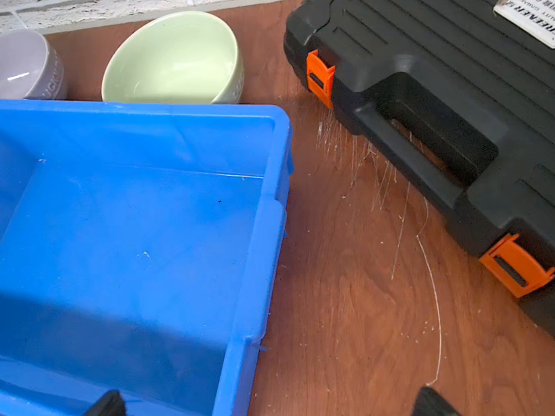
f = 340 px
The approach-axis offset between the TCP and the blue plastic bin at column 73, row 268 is 24.4 centimetres.
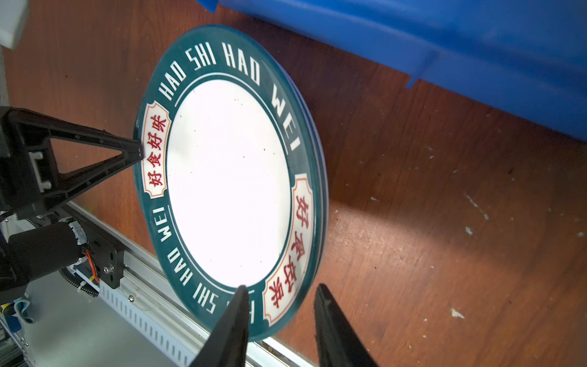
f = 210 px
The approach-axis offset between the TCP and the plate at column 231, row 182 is 7.7 centimetres.
